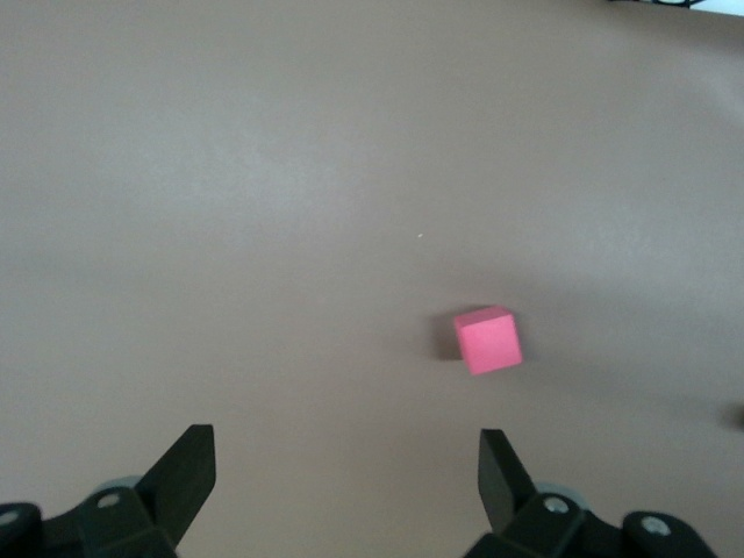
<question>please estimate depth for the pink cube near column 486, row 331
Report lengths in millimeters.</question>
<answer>It's about 518 millimeters away.</answer>
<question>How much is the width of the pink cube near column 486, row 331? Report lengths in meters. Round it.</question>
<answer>It's about 0.06 meters across.</answer>
